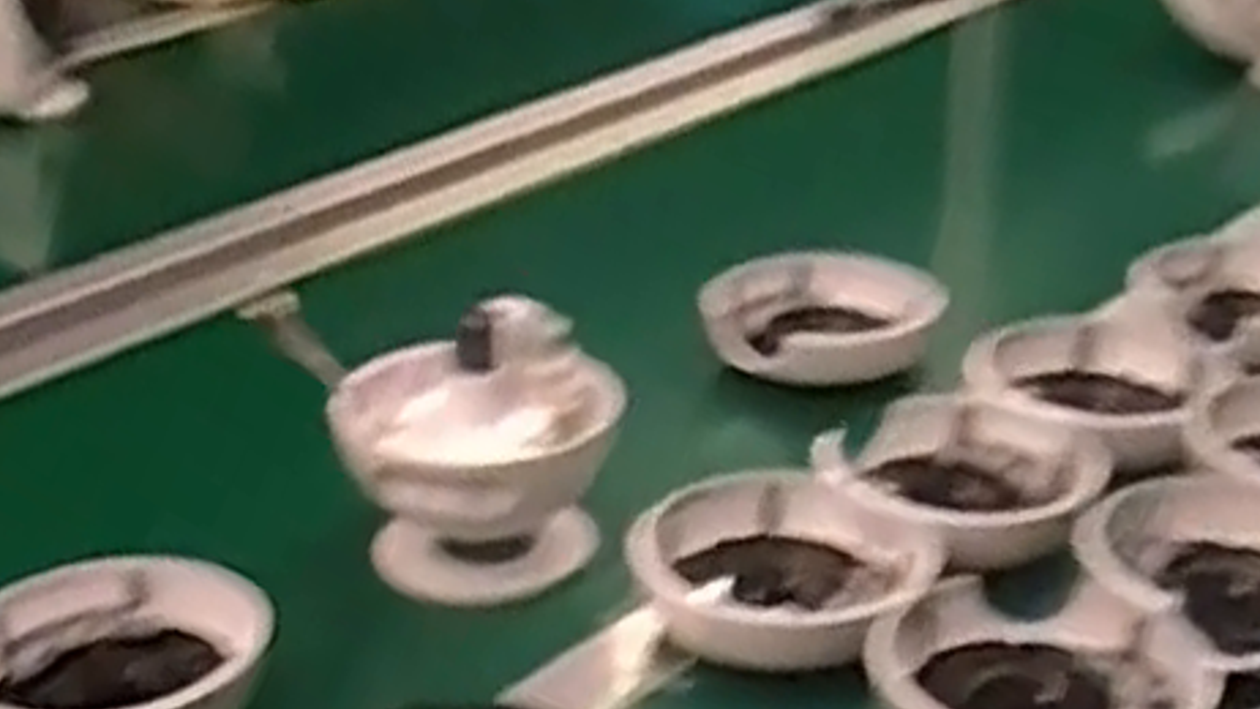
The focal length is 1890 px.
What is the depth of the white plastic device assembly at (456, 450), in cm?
83.8
